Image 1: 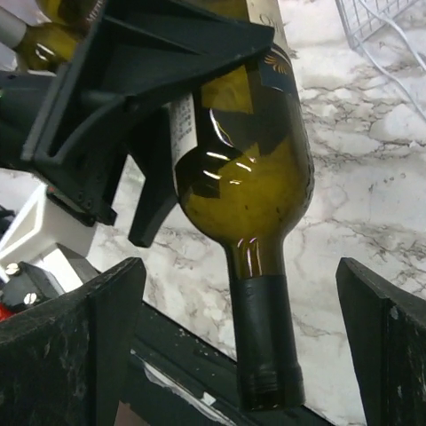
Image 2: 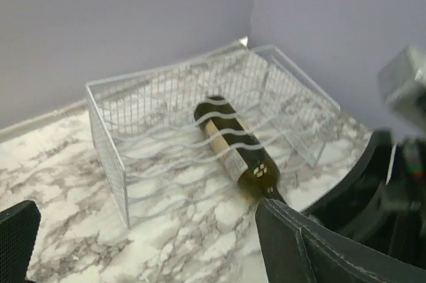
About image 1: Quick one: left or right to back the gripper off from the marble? left
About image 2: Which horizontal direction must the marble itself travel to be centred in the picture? right
